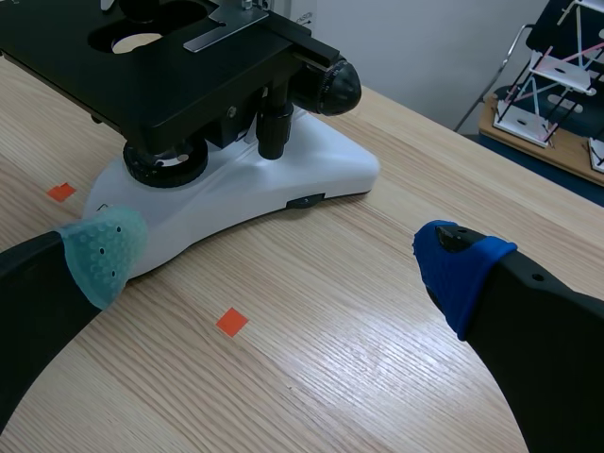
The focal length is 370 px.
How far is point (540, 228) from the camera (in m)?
0.44
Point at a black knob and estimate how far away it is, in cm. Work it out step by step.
Location: (332, 92)
Edge pixels: (292, 96), (359, 83)
Apparent span = √((359 - 292)² + (96 - 83)²) = 68 px
Physical span ≈ 5.3 cm
Distance from the camera = focal length · physical span / apparent span = 370 · 5.3 / 68 = 28.8 cm
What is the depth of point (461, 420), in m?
0.30
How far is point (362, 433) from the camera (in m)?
0.28
